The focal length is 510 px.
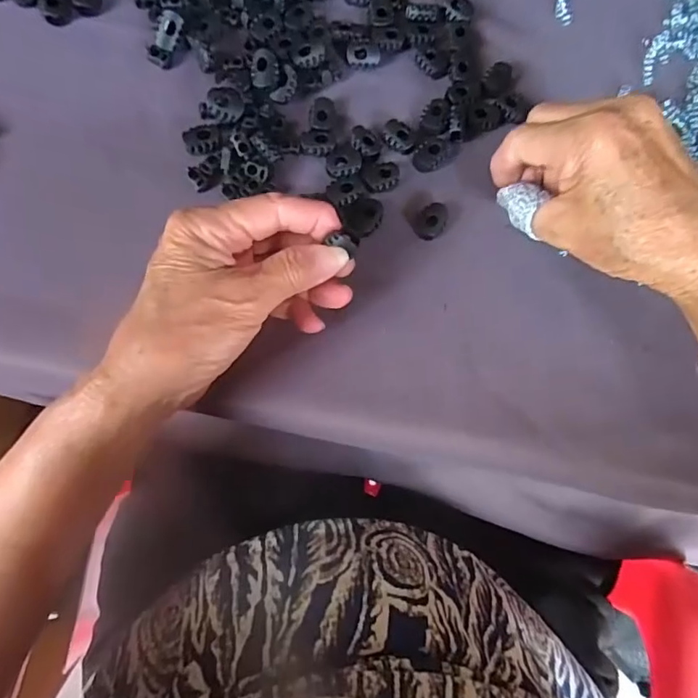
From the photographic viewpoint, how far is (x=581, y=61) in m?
0.34

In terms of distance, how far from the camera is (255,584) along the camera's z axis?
0.958 feet

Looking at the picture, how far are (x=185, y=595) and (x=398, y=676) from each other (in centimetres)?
13.7

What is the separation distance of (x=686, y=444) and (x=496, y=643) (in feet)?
0.52

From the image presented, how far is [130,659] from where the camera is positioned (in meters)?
0.29

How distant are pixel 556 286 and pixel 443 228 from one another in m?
0.07

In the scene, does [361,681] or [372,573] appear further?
[372,573]

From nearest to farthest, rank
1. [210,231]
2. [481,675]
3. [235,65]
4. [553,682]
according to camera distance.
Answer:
[210,231] → [481,675] → [553,682] → [235,65]

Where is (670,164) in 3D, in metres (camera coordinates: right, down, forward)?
(0.148, -0.085, 0.233)

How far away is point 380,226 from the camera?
0.31 m

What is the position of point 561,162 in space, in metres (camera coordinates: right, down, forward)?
(0.104, -0.092, 0.250)

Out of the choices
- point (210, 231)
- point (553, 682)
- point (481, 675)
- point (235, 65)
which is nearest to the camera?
point (210, 231)

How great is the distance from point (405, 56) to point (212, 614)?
0.36m

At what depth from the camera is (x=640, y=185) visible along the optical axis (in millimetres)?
233

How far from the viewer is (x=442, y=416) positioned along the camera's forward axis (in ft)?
1.00

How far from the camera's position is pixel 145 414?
0.23 meters

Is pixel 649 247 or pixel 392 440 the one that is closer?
pixel 649 247

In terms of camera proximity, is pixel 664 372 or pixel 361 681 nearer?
pixel 361 681

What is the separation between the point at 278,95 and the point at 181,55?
6.5 centimetres

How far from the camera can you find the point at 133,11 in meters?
0.32

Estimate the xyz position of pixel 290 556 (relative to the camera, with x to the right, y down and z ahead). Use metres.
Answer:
(-0.035, 0.124, 0.305)

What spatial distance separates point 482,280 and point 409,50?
158 millimetres

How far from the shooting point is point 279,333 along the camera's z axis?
11.50 inches
